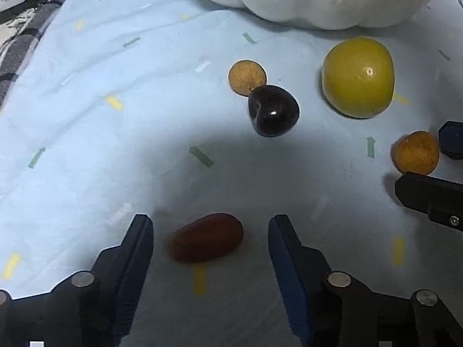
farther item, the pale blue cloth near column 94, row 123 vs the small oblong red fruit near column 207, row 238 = pale blue cloth
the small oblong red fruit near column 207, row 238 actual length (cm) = 3
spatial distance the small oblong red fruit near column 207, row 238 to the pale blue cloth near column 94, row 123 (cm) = 10
